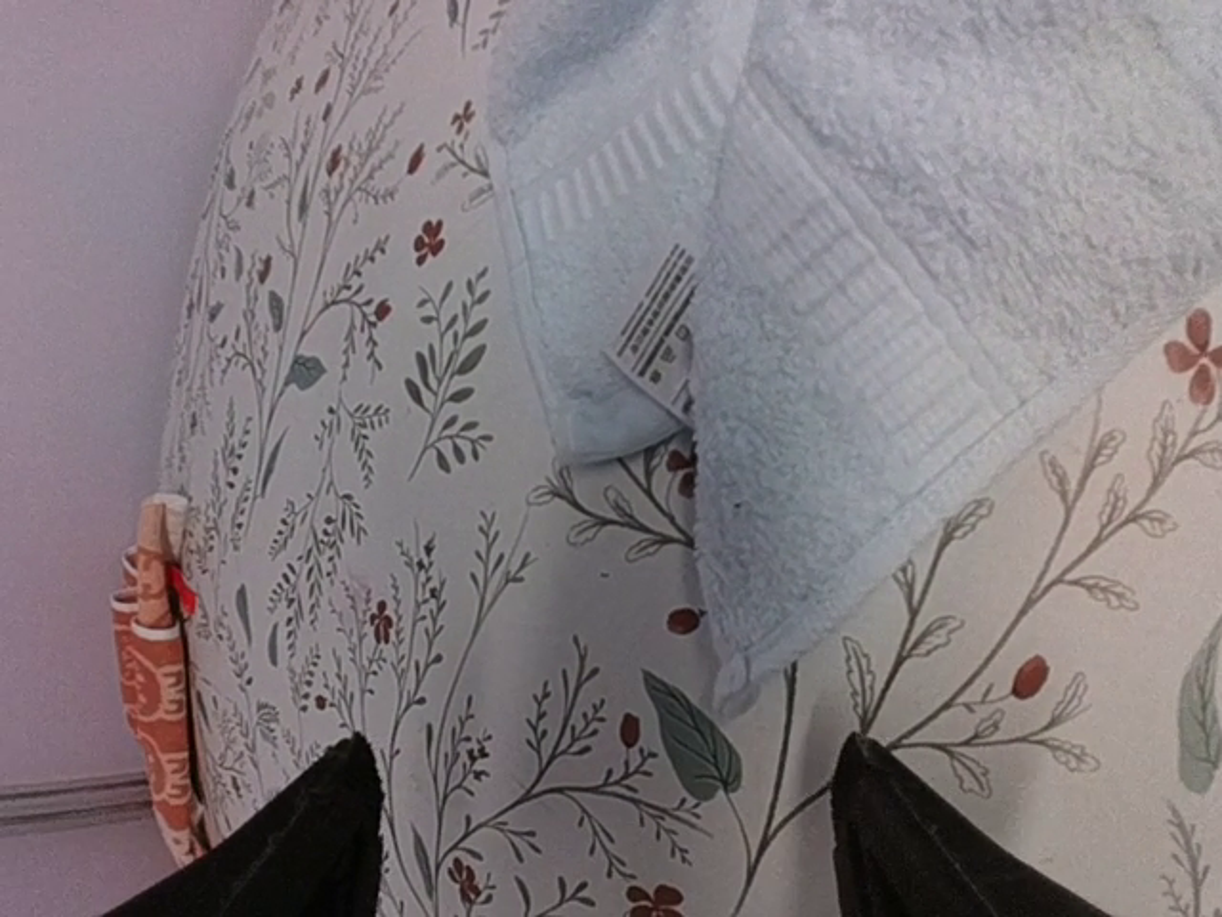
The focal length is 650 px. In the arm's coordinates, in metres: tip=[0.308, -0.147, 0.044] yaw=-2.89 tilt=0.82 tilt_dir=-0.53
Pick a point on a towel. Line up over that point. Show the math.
Towel: at (965, 214)
Where the gripper would land: (727, 713)
Offset right in the picture ≈ 0.053 m
Offset up in the picture ≈ 0.086 m
Picture right, in the arm's axes = (cos(yaw), sin(yaw)) = (cos(-2.89), sin(-2.89)) = (-0.969, -0.249)
Picture up, in the arm's axes = (-sin(yaw), cos(yaw)) = (0.249, -0.969)
Move = offset right × picture right + offset up × picture up = 0.053 × (-0.969, -0.249) + 0.086 × (0.249, -0.969) = (-0.030, -0.097) m
Goal = tip + move = (0.308, -0.147) + (-0.030, -0.097) = (0.278, -0.244) m
Distance to move = √((-0.030)² + (-0.097)²) = 0.102 m
Lined up to begin with (within 0.02 m)? 0.102 ≥ 0.02, so no
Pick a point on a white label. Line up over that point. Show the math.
White label: at (652, 352)
Where the gripper would land: (727, 713)
Offset right in the picture ≈ -0.016 m
Offset up in the picture ≈ 0.077 m
Picture right, in the arm's axes = (cos(yaw), sin(yaw)) = (cos(-2.89), sin(-2.89)) = (-0.969, -0.249)
Picture up, in the arm's axes = (-sin(yaw), cos(yaw)) = (0.249, -0.969)
Move = offset right × picture right + offset up × picture up = -0.016 × (-0.969, -0.249) + 0.077 × (0.249, -0.969) = (0.035, -0.071) m
Goal = tip + move = (0.308, -0.147) + (0.035, -0.071) = (0.343, -0.218) m
Distance to move = √(0.035² + (-0.071)²) = 0.079 m
Lined up to begin with (within 0.02 m)? 0.079 ≥ 0.02, so no
